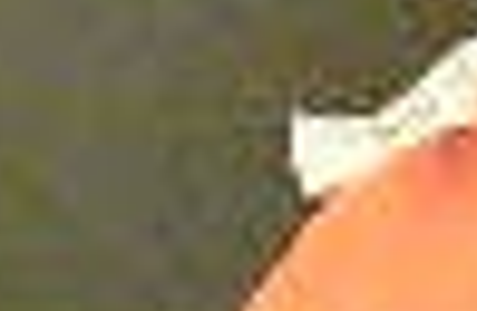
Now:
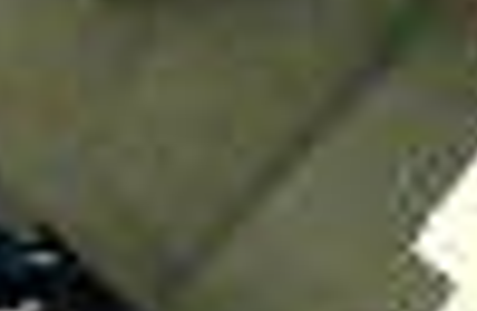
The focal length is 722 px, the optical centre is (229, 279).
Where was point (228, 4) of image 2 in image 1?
out of view
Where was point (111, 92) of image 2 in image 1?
out of view
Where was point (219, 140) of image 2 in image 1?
out of view
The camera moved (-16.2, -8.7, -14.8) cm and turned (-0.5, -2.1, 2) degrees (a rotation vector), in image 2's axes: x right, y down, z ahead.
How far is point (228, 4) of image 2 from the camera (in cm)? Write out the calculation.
Match in image 1: out of view, so can't triangulate
Estimated depth ~ 43.8 cm
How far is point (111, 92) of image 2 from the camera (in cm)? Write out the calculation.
Match in image 1: out of view, so can't triangulate
Estimated depth ~ 48.1 cm
